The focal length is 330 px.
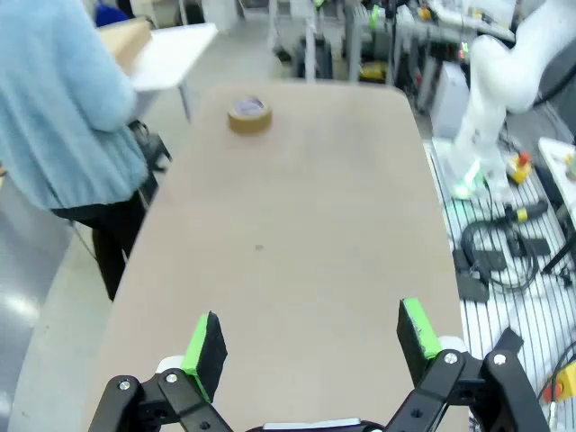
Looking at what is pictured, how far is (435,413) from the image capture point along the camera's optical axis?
0.070 metres

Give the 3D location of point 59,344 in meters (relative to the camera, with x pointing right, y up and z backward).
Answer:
(-1.129, -0.618, -1.262)

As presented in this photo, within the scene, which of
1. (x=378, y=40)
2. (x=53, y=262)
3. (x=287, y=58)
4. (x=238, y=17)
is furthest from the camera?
(x=238, y=17)

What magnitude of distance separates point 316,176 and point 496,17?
2029mm

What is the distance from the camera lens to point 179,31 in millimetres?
1306

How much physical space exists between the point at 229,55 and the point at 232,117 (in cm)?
271.5

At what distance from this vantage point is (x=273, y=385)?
428 millimetres

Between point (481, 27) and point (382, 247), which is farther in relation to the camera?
point (481, 27)

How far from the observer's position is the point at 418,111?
7.853 feet

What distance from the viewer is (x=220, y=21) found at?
132.32 inches

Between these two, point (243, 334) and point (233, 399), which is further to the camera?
point (243, 334)

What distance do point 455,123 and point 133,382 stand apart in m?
2.448

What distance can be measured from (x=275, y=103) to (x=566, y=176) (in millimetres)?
984

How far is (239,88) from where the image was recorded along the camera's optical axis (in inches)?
35.60

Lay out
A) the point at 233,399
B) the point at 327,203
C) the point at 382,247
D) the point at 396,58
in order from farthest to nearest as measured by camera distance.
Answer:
the point at 396,58
the point at 327,203
the point at 382,247
the point at 233,399

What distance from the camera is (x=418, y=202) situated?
632 mm

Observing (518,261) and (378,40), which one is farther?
(378,40)

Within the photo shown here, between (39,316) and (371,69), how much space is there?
296.6 cm

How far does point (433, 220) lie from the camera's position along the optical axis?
1.980 ft

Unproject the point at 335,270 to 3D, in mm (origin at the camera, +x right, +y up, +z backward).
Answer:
(82, -85, -542)

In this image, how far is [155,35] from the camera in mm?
1315

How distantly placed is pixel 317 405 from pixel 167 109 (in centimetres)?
253.6

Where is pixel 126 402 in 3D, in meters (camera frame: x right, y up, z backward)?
(-0.049, -0.056, -0.080)
